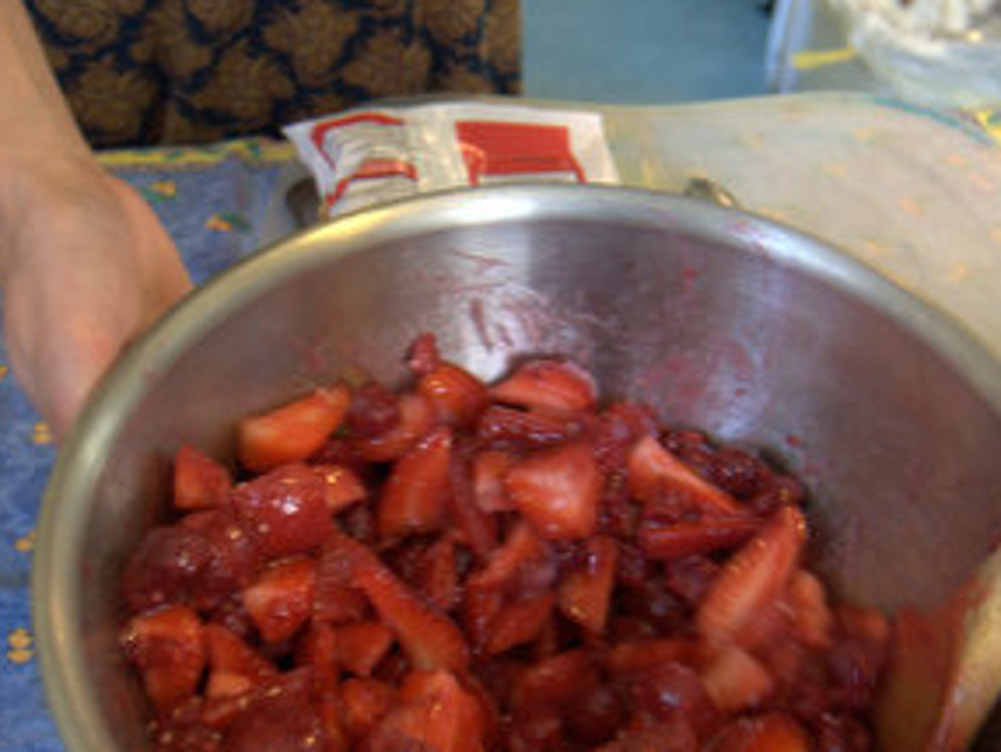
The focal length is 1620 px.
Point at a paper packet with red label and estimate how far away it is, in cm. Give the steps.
Location: (446, 148)
Edges: (302, 155), (607, 145)
Span in pixels = √((607 − 302)² + (155 − 145)²) = 305 px
Actual span ≈ 13.0 cm
Distance from the camera = focal length × actual span ÷ span in pixels = 1620 × 13.0 ÷ 305 = 69.0 cm
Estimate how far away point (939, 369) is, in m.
0.52
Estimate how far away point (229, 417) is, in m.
0.53
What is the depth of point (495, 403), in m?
0.58
